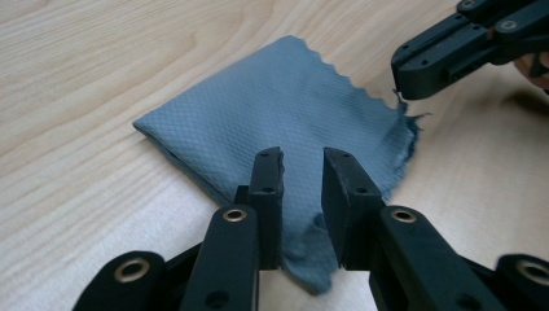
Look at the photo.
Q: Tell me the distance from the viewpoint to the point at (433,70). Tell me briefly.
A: Its depth is about 131 mm.
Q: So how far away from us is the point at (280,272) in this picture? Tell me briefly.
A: Maybe 116 mm.
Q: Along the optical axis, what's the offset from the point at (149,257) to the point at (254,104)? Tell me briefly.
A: It's 100 mm deeper.
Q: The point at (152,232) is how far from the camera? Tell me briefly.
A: The camera is 120 mm from the point at (152,232).
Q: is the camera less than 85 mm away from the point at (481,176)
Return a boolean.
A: False
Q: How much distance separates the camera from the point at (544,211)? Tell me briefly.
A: I'd estimate 159 mm.
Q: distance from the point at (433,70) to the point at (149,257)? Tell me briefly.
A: ~139 mm
